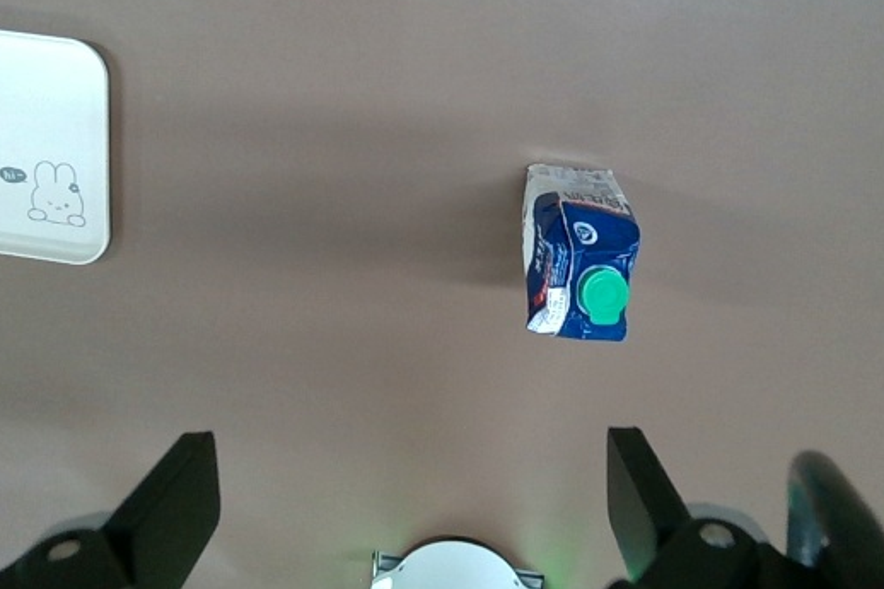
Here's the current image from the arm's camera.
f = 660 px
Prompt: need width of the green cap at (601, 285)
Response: Roughly 32 mm.

